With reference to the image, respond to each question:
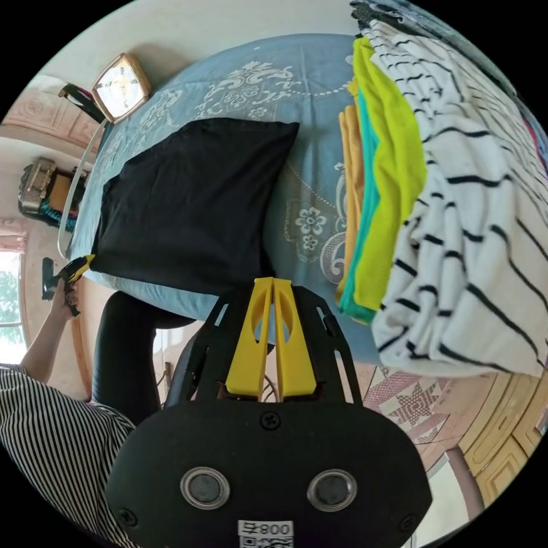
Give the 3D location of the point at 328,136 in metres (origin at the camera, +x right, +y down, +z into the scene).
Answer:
(0.090, -0.231, 0.237)

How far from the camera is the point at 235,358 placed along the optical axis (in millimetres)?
66

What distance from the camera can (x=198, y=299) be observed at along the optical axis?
0.273 m

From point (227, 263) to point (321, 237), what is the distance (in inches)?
5.50

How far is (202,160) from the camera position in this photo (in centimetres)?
29.9

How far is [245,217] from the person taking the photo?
257 millimetres

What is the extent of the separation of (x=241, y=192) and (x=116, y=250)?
1.295ft

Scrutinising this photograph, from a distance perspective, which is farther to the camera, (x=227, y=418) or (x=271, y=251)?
(x=271, y=251)

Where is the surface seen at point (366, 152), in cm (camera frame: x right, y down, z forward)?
(10.5, -14.1, 15.9)

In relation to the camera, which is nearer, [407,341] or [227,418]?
[227,418]

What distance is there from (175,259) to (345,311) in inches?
11.28

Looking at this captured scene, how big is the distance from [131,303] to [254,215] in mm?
410

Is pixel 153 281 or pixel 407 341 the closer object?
pixel 407 341

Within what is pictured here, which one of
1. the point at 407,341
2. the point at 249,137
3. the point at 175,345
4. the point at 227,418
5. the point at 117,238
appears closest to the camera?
the point at 227,418

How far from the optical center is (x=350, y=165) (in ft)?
0.681

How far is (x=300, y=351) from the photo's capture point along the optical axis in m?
0.071

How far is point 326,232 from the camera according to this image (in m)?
0.230

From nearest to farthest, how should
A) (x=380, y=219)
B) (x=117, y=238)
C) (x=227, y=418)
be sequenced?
(x=227, y=418) → (x=380, y=219) → (x=117, y=238)

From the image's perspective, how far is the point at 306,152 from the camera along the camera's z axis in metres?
0.245

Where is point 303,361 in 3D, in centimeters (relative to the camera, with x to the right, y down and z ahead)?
(1.2, 3.6, 6.7)

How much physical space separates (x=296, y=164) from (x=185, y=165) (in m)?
0.240

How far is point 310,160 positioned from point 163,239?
29.9cm

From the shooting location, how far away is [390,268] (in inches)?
3.81
